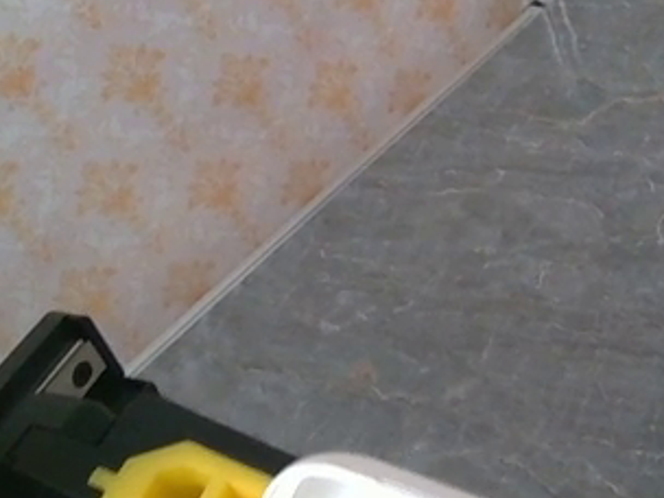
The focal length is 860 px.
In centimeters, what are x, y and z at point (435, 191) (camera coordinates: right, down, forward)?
(8.5, -4.7, 69.0)

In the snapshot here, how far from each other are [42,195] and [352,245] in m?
0.24

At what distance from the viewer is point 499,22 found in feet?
2.91

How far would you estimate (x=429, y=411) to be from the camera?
0.55 meters

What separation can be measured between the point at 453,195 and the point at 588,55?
0.599 ft

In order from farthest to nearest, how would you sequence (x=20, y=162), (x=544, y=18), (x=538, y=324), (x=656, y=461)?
(x=544, y=18) > (x=20, y=162) > (x=538, y=324) > (x=656, y=461)

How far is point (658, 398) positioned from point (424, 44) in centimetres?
48.1

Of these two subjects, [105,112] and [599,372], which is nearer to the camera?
[599,372]

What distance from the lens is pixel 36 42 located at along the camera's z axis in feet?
2.15

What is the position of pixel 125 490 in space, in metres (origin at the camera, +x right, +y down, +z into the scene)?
(-0.037, 0.045, 0.162)

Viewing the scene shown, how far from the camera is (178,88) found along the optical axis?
727 mm

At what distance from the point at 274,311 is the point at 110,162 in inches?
7.18

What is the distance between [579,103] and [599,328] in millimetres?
234

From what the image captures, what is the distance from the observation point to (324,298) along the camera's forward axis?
664 mm

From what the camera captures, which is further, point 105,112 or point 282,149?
point 282,149

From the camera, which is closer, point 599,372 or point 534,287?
point 599,372

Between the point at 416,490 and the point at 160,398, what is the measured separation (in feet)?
0.21

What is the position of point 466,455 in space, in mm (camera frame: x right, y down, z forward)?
(82, 125, 510)

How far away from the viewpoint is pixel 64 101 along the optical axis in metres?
0.68

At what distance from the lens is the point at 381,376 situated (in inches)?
23.00

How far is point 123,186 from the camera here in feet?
2.41

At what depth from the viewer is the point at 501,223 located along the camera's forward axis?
63.1 centimetres

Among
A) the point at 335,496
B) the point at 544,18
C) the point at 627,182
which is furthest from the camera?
the point at 544,18
